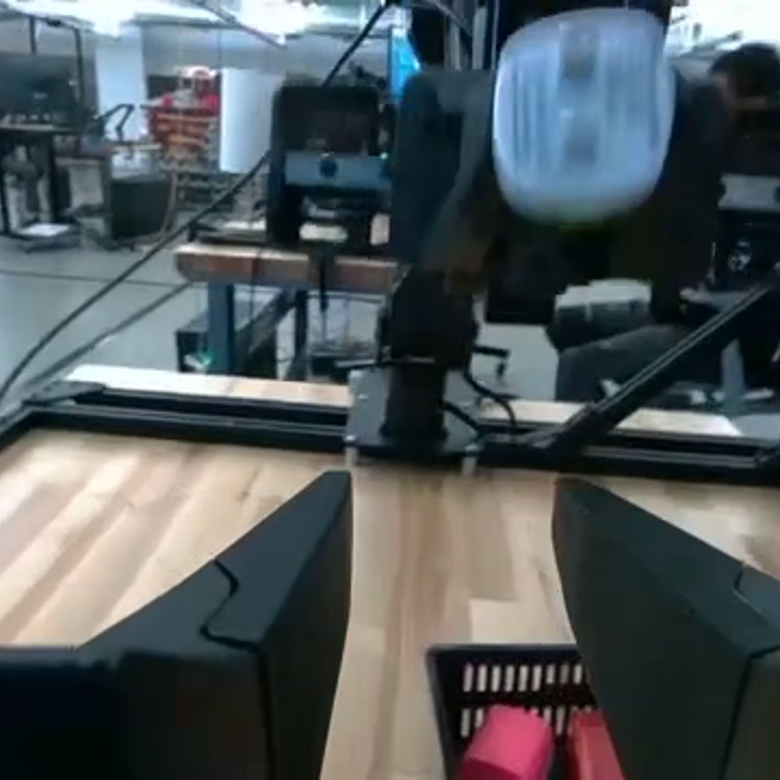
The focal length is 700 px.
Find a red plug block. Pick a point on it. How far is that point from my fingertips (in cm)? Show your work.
Where the fingertips would meet: pixel (454, 518), depth ≈ 11.0 cm
Red plug block: pixel (512, 744), depth ≈ 32.0 cm
Ahead = object depth - fingertip depth = 32.0 - 11.0 = 21.0 cm
Right of the fingertips ≈ 4.6 cm
Down from the fingertips ≈ 14.1 cm
Distance = sqrt(ahead^2 + right^2 + down^2) = sqrt(21.0^2 + 4.6^2 + 14.1^2) = 25.7 cm
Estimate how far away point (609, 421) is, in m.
0.667
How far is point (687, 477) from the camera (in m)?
0.674
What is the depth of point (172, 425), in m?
0.697
